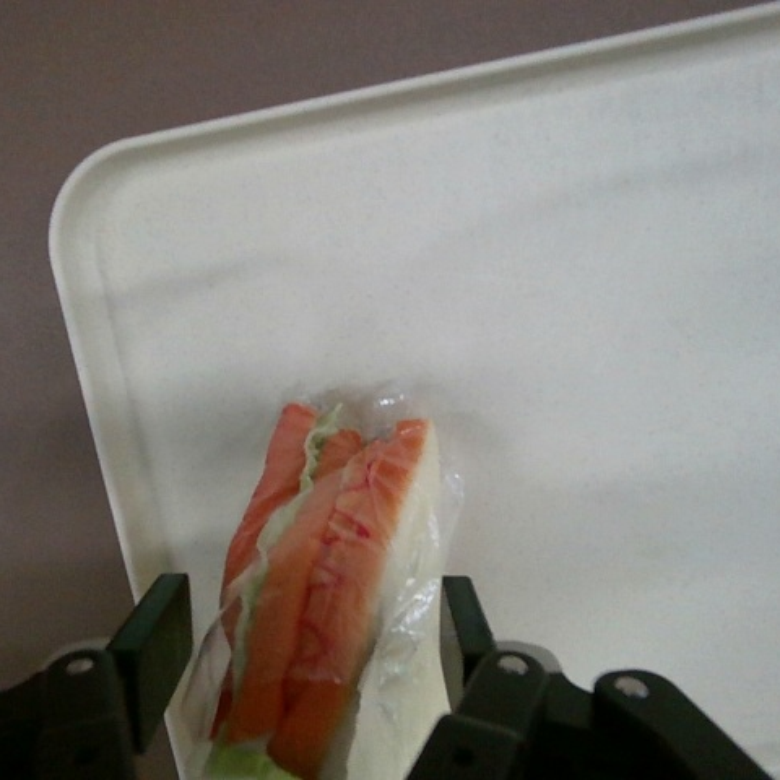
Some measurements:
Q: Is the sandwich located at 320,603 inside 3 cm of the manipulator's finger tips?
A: yes
